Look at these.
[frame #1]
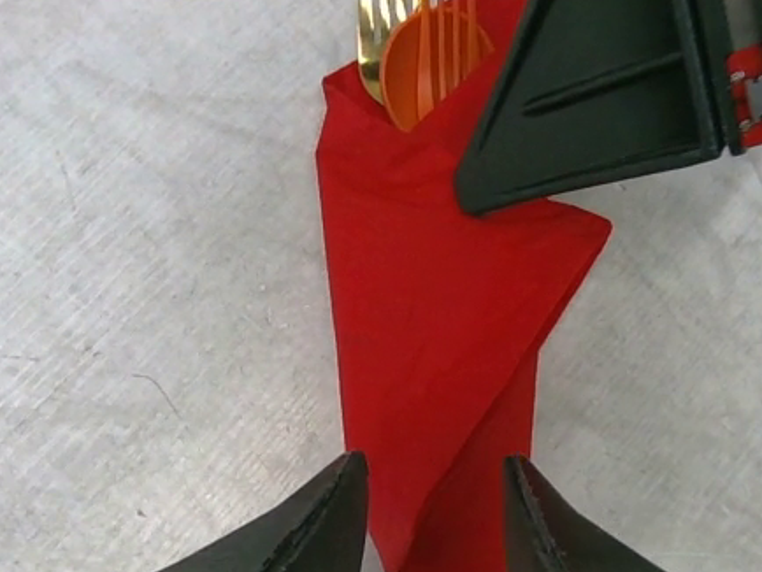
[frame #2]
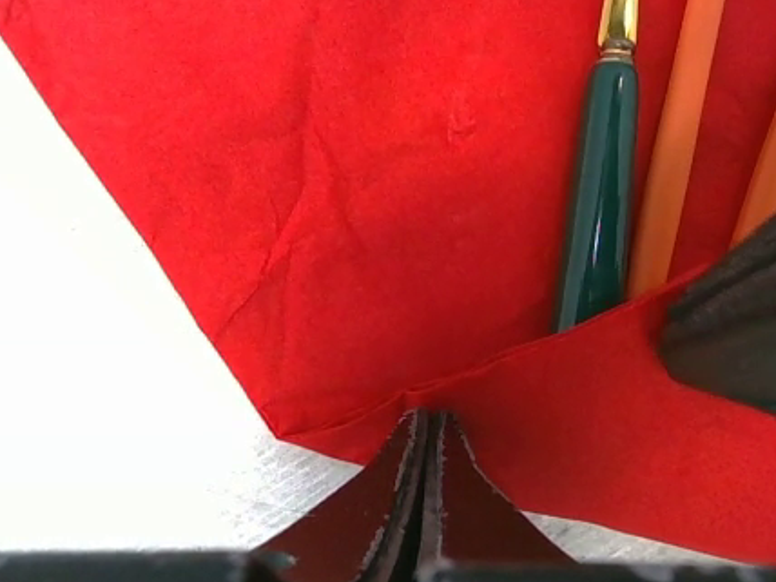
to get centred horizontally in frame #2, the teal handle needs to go left.
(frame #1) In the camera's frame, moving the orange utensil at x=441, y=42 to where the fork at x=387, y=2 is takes 1.9 cm left, 2.1 cm up and 1.3 cm forward.
